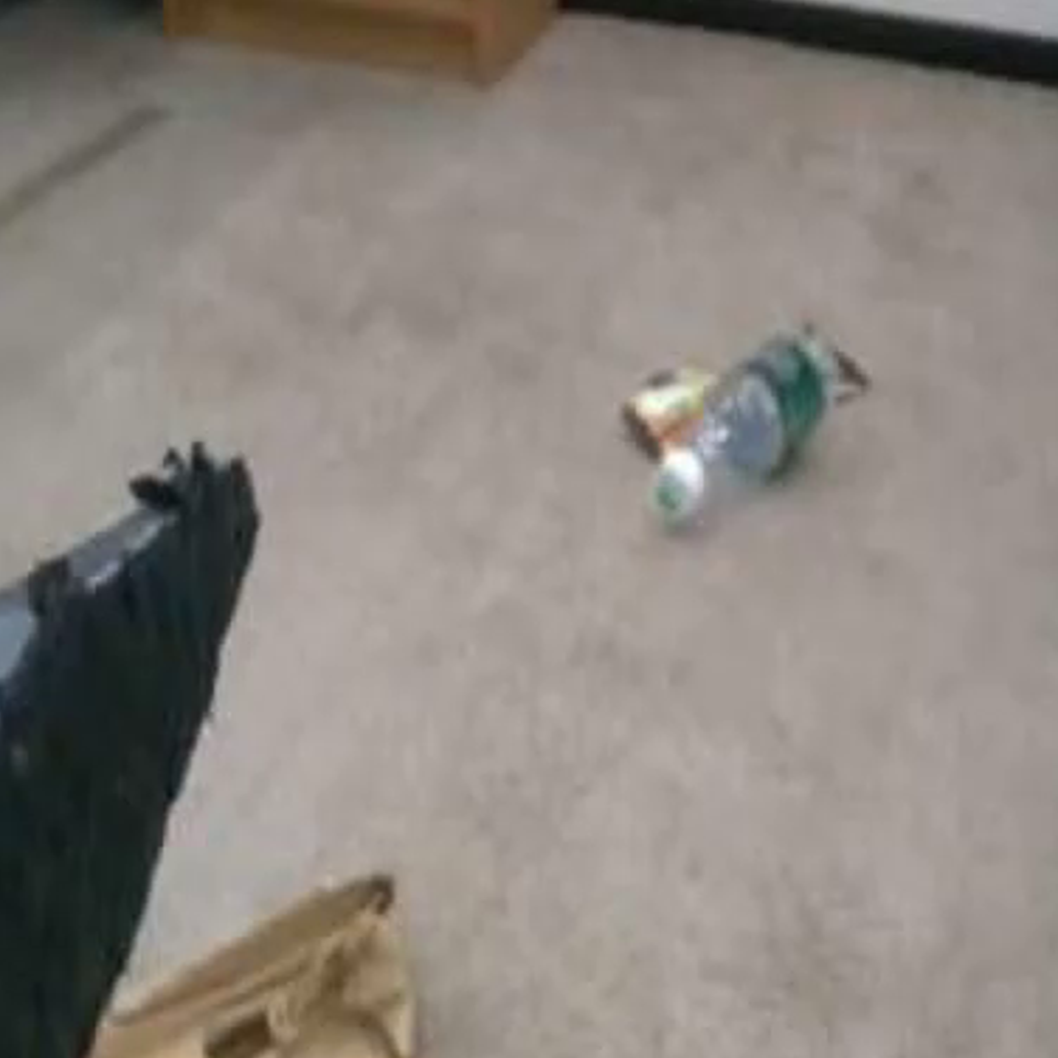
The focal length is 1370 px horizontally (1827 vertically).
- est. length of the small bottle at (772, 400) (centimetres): 16.8
